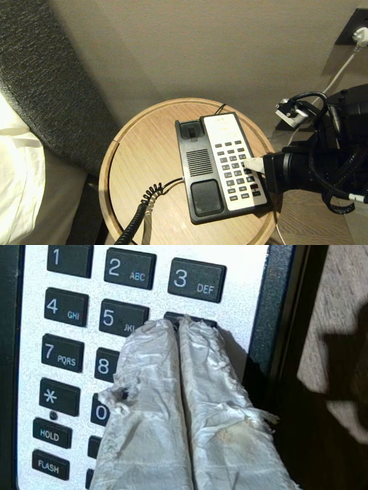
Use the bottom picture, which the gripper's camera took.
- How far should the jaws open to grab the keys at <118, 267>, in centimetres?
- The width across the keys at <118, 267> works out to 1 centimetre.
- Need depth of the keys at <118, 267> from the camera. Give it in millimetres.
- The keys at <118, 267> is at a depth of 138 millimetres.
